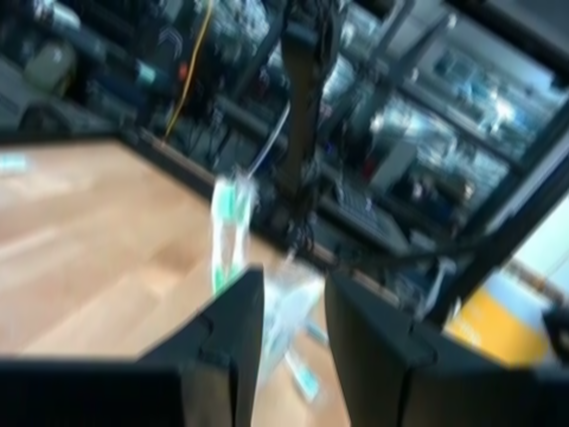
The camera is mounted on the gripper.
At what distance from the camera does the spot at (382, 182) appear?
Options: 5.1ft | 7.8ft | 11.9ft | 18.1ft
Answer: 11.9ft
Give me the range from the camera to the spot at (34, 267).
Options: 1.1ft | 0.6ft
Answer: 1.1ft
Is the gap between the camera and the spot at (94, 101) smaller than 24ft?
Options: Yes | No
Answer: Yes
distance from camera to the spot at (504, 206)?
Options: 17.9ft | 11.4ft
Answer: 11.4ft
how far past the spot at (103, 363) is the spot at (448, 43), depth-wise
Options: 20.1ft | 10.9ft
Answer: 10.9ft
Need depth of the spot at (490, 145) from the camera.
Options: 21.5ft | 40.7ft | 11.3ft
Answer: 11.3ft
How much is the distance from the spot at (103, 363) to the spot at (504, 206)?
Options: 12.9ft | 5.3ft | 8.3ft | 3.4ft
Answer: 12.9ft
